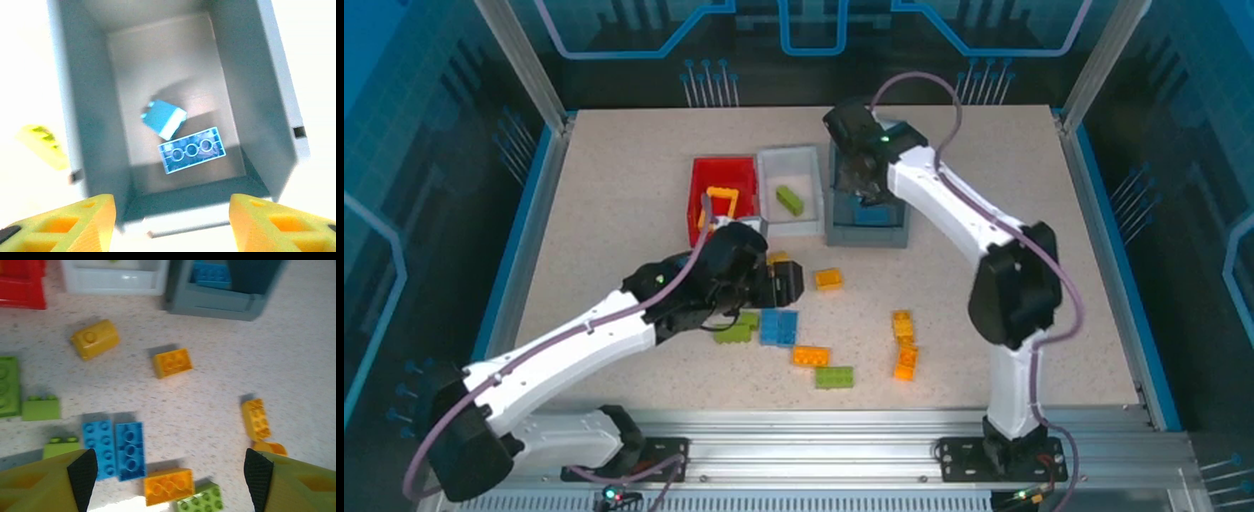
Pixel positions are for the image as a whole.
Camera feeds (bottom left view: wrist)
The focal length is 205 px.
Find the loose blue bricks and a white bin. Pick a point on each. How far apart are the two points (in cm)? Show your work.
Loose blue bricks: pixel (130, 450), depth ≈ 23.7 cm
White bin: pixel (112, 279), depth ≈ 23.8 cm
Gap in the image plane ≈ 20.0 cm
Depth gap = 23.8 - 23.7 = 0.1 cm
Distance = √(gap in the image plane² + depth gap²) = √(20.0² + 0.1²) = 20.0 cm
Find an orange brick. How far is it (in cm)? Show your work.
Position in the image: (168, 487)
Edges: (166, 470), (172, 500)
Apparent size = √((172 - 166)² + (500 - 470)²) = 31 px
Real size ≈ 3.5 cm
Distance = focal length · real size / apparent size = 205 · 3.5 / 31 = 23.1 cm
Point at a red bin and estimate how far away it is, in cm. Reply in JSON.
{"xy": [21, 289], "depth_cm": 19.7}
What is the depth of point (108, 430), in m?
0.23
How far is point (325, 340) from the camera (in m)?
0.46
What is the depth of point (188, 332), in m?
0.32
